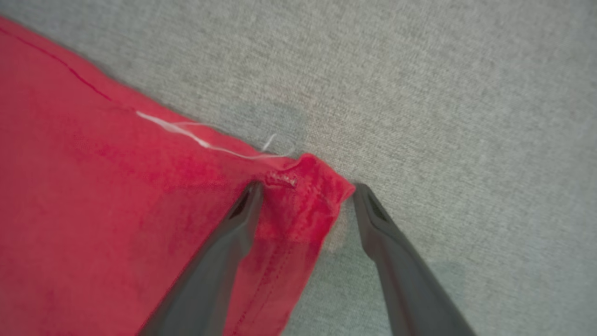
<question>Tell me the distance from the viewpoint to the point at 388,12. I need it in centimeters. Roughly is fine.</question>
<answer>9cm</answer>
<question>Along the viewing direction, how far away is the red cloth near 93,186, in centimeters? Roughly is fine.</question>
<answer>9cm</answer>
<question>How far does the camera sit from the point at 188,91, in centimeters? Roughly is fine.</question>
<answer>9cm</answer>
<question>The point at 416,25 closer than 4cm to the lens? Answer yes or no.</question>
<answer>no</answer>
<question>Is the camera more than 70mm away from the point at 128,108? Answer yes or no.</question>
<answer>yes</answer>
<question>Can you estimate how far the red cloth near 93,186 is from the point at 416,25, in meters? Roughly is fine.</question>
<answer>0.15m</answer>
